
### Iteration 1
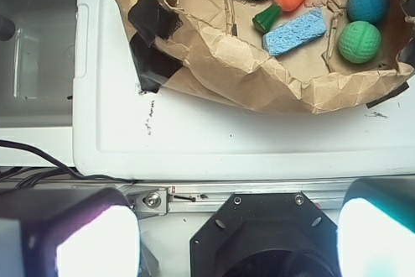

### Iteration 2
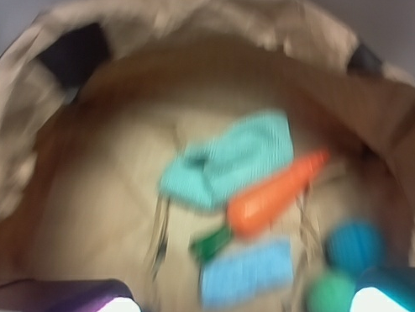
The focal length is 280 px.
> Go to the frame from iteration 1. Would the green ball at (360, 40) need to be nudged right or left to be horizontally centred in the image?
Left.
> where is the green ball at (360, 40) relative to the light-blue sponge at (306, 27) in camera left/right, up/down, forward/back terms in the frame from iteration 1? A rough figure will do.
2 inches to the right, then 1 inch down, then 1 inch back.
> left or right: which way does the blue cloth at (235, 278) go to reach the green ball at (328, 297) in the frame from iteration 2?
Right.
